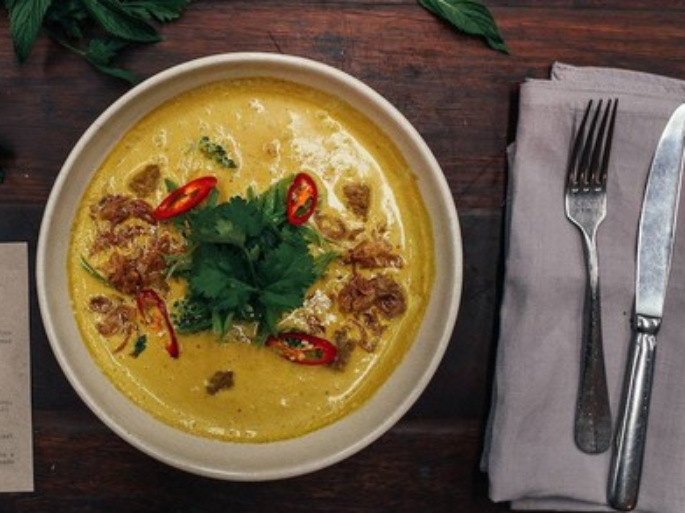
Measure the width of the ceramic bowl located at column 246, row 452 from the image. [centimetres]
22.7 centimetres
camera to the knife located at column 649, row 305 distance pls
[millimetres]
638 millimetres
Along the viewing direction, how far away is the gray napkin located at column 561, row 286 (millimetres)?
644 millimetres
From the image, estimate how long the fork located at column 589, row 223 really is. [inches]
7.7 inches
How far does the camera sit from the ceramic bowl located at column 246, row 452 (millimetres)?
626 millimetres
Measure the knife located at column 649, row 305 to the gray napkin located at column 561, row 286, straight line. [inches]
1.9 inches
